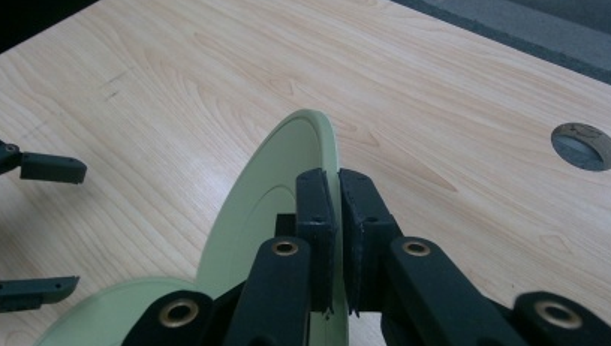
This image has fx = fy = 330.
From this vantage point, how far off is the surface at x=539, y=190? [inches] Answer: 10.0 inches
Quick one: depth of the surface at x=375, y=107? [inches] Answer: 12.0 inches
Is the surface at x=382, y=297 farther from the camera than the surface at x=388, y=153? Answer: nope
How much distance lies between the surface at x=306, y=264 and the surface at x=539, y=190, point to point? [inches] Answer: 10.3 inches
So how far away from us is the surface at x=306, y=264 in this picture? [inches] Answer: 2.6 inches
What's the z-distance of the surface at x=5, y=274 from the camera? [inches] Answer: 9.4 inches
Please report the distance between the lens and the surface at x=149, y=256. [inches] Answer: 9.5 inches
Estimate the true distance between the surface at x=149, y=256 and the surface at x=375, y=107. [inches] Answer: 9.0 inches
